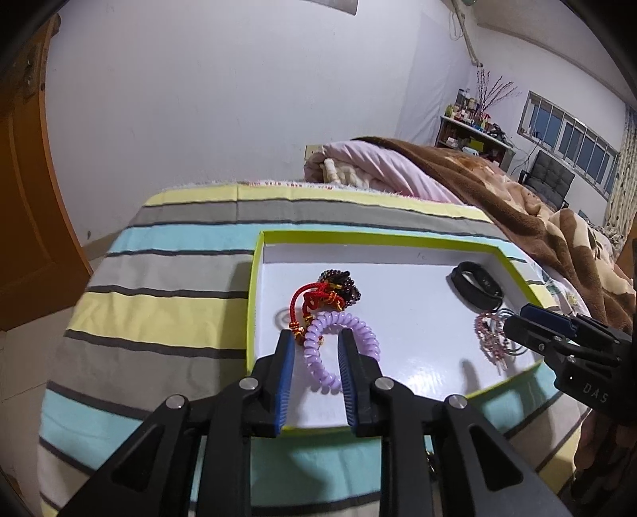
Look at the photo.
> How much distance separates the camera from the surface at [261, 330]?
16.3 centimetres
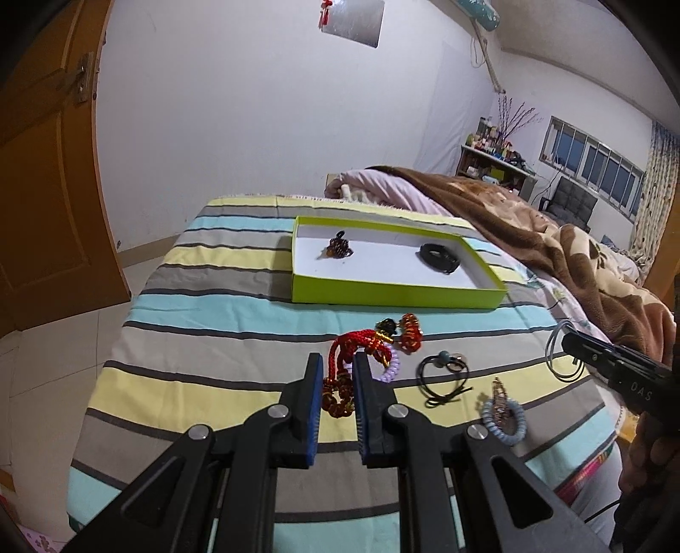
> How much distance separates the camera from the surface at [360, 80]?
114.5 centimetres
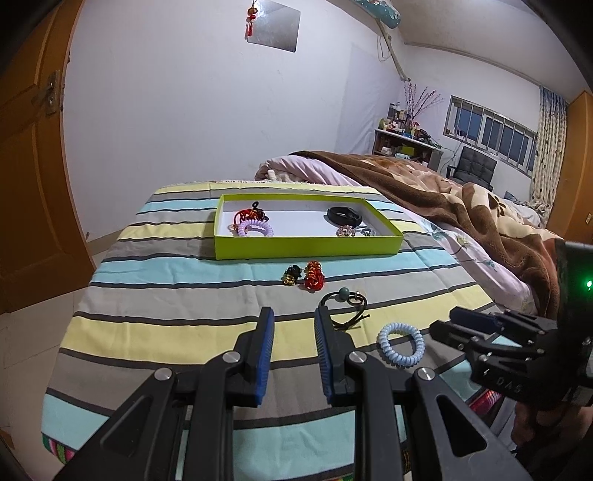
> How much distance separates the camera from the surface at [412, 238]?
38.6 centimetres
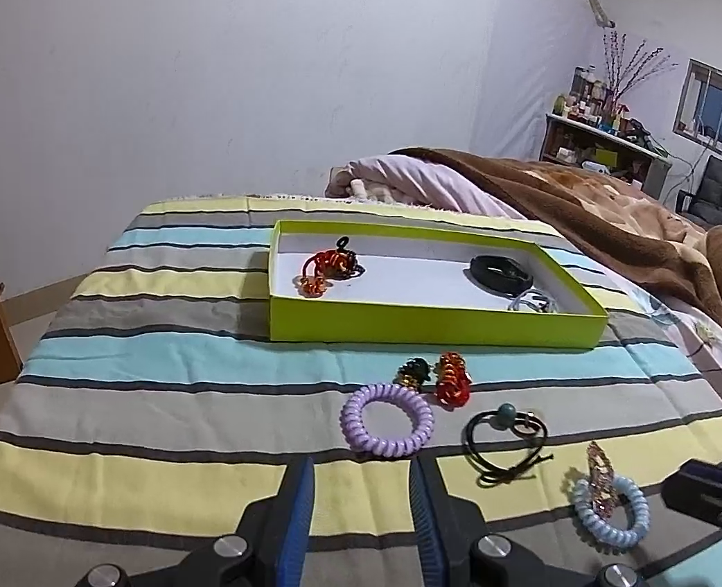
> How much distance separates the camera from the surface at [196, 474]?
18.5 centimetres
